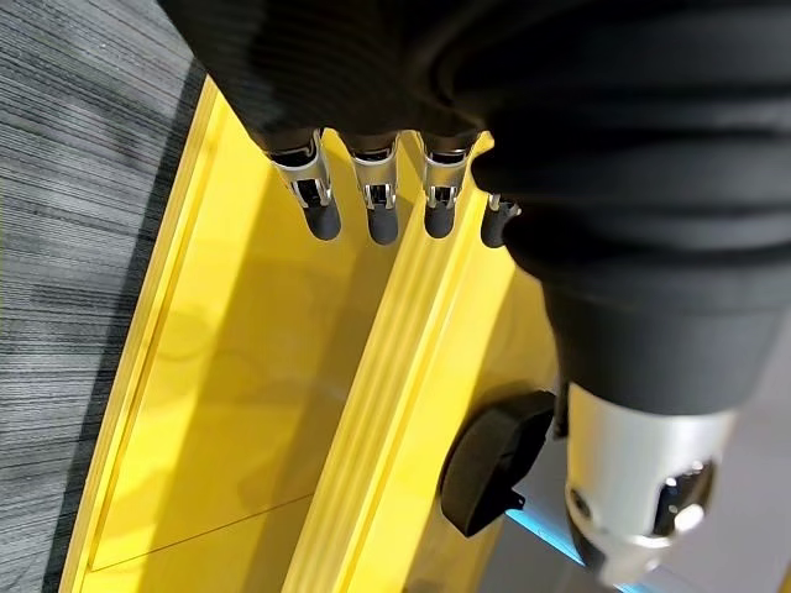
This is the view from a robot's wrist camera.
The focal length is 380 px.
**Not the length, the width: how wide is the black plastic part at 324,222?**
1.3 cm

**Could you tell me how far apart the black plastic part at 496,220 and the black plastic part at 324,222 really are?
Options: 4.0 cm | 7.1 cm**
7.1 cm

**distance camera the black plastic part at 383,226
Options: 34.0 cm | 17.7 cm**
17.7 cm

